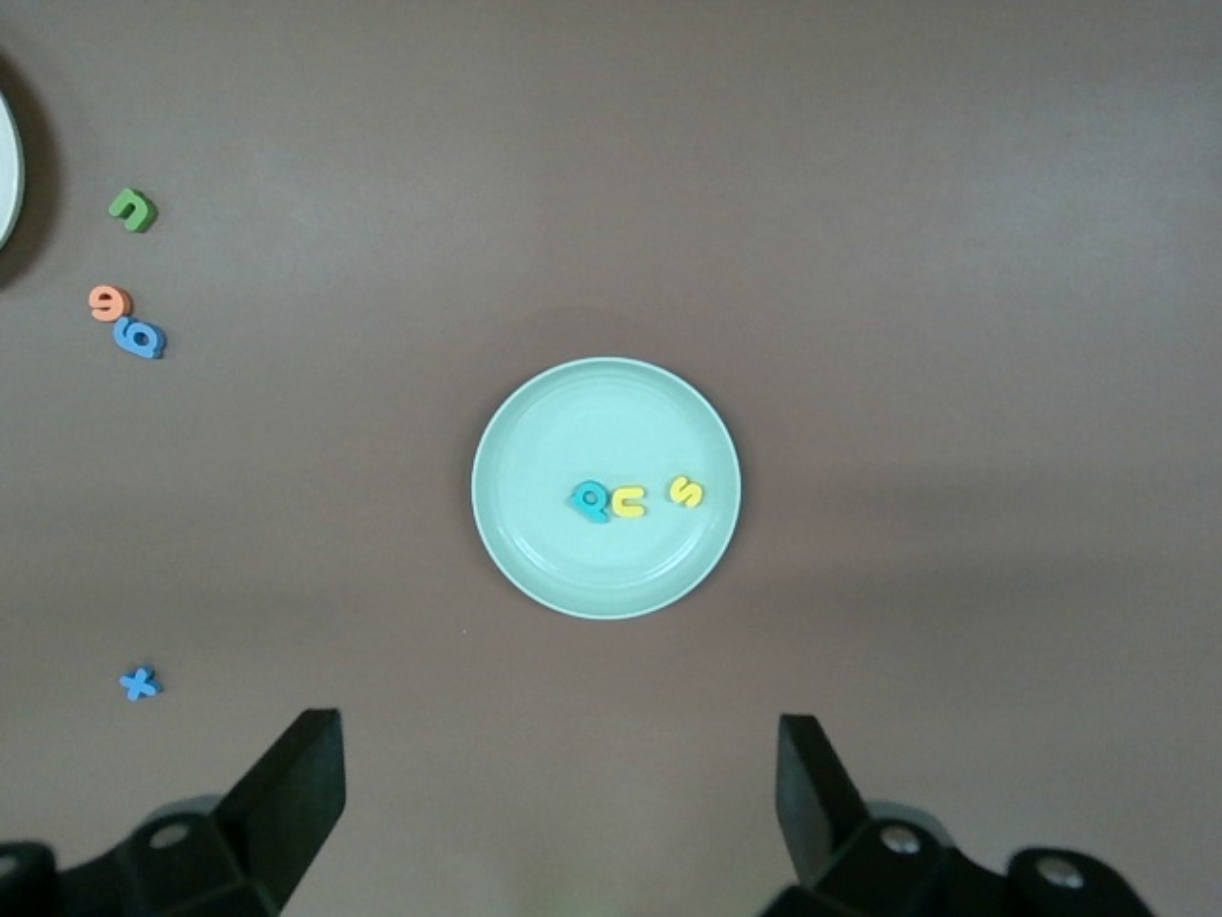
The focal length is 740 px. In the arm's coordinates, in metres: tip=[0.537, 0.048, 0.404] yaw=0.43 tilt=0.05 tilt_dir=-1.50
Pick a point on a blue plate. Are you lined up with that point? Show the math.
Blue plate: at (600, 428)
Where the gripper would land: (605, 454)
Error right in the image ≈ -0.003 m
Error up in the image ≈ 0.019 m
Image right, in the arm's axes = (cos(yaw), sin(yaw)) = (cos(0.43), sin(0.43)) = (0.909, 0.417)
Image up, in the arm's axes = (-sin(yaw), cos(yaw)) = (-0.417, 0.909)
Move = error right × image right + error up × image up = -0.003 × (0.909, 0.417) + 0.019 × (-0.417, 0.909) = (-0.011, 0.016) m
Target = tip + move = (0.537, 0.048) + (-0.011, 0.016) = (0.526, 0.064) m
Distance to move = √((-0.011)² + 0.016²) = 0.019 m
Lined up (within 0.02 m)? 0.019 < 0.02, so yes
